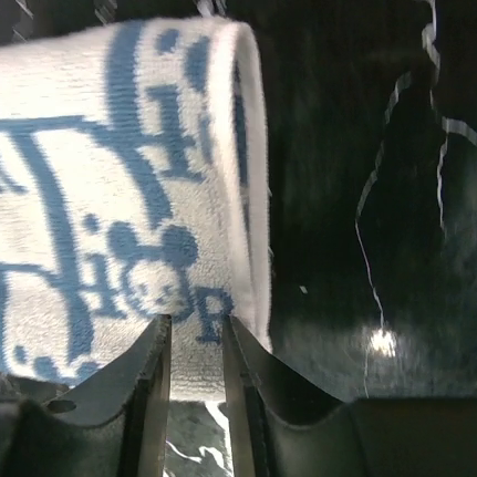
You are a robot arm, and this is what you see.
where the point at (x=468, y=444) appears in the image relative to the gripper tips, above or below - Below.
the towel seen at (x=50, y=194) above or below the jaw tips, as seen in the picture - Above.
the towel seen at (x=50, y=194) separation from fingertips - 6.6 centimeters.
